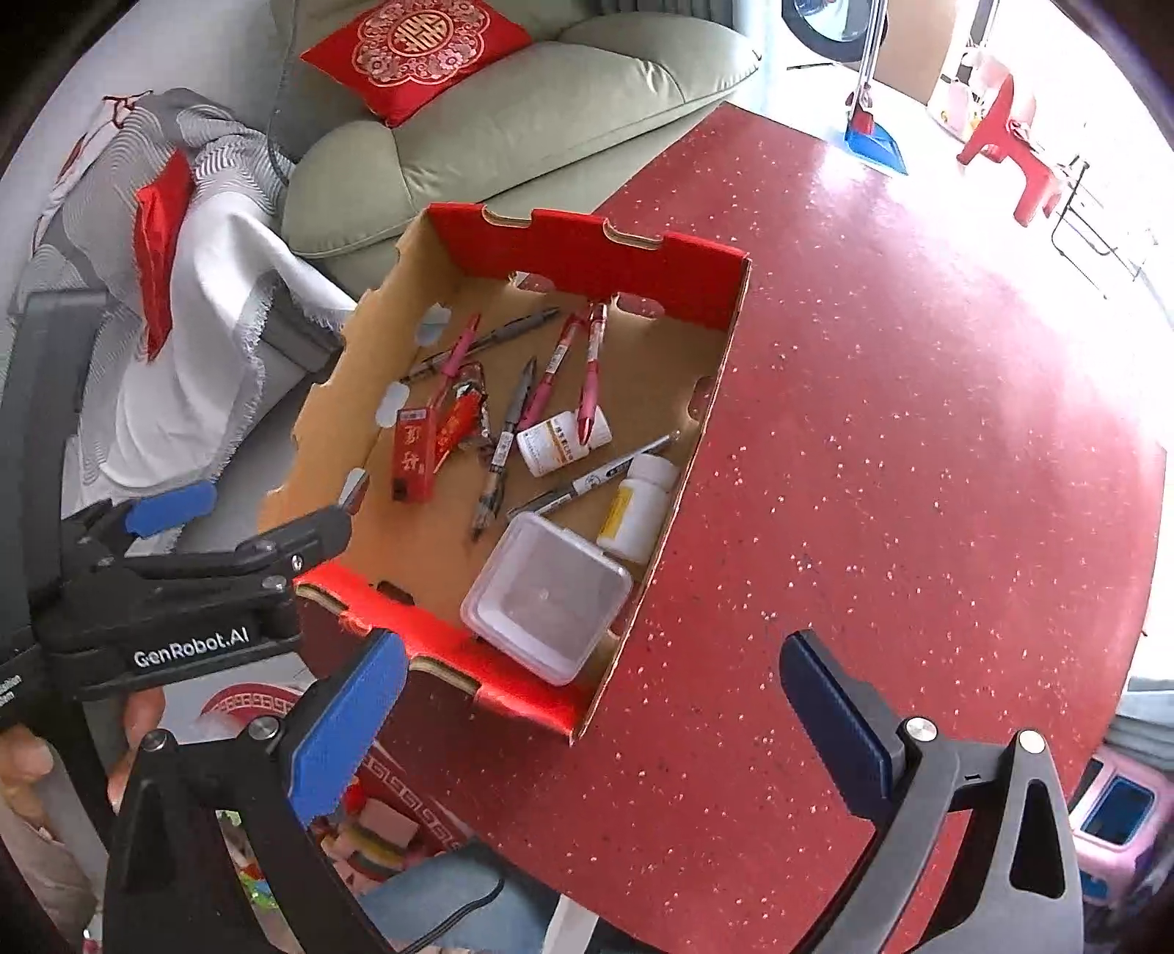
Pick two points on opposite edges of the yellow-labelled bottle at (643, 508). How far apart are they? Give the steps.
True span ≈ 3.3 cm
Edges: (614, 497), (665, 518)
Span in the image = √((665 - 614)² + (518 - 497)²) = 55 px
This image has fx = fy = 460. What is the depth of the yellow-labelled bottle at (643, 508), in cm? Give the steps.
Distance = focal length × true span / span in the image = 460 × 3.3 / 55 = 27.6 cm
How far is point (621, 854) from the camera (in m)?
0.256
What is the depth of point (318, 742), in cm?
6.7
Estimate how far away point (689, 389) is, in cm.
31.3
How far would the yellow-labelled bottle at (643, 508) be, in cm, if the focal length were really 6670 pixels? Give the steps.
Distance = focal length × true span / span in the image = 6670 × 3.3 / 55 = 400.2 cm
